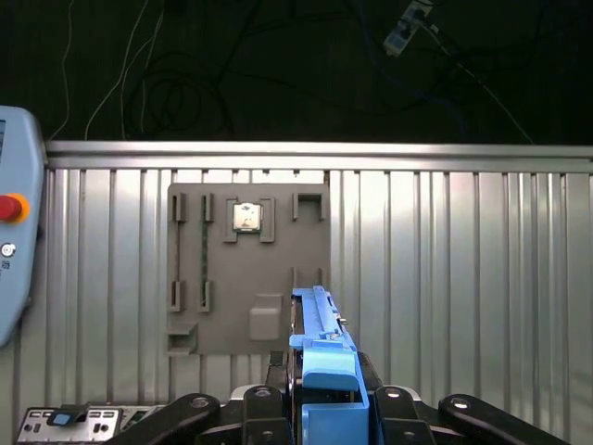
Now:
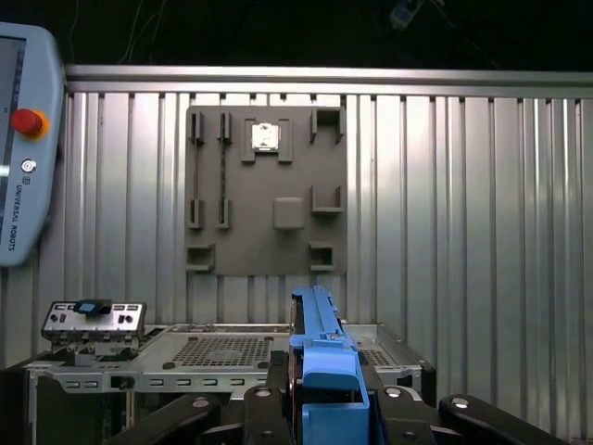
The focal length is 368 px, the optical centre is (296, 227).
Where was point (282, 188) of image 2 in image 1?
[264, 267]
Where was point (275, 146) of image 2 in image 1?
[257, 226]
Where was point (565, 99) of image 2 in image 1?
[550, 173]
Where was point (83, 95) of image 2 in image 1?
[65, 171]
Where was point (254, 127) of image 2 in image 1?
[236, 207]
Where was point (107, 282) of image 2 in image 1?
[90, 361]
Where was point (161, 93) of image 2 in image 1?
[143, 169]
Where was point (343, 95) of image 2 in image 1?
[326, 171]
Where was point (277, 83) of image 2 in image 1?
[260, 158]
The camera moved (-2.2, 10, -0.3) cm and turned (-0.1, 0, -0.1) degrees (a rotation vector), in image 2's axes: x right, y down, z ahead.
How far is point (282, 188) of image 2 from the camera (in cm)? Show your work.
In image 1: (264, 267)
Lens distortion: small
Corrected for the turn = (264, 267) rotated by (0.1, 0, 0.1) degrees = (264, 266)
Shift in y = 266 - 188 = 78 px
Pixels from centre = 266 - 227 = 39 px
Depth = (focal length * move down - pixels from centre * move ahead) / shift = (368 * 10 - 39 * (-0.3)) / 78 = (3680 - (-11.7)) / 78 = 3691.7 / 78 = 47.3 cm
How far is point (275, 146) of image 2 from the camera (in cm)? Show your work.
In image 1: (257, 226)
Lens distortion: small
Corrected for the turn = (257, 226) rotated by (0.1, 0, 0.1) degrees = (257, 225)
Shift in y = 225 - 146 = 79 px
Pixels from centre = 225 - 227 = -2 px
Depth = (focal length * move down - pixels from centre * move ahead) / shift = (368 * 10 - (-2) * (-0.3)) / 79 = (3680 - 0.6) / 79 = 3679.4 / 79 = 46.6 cm
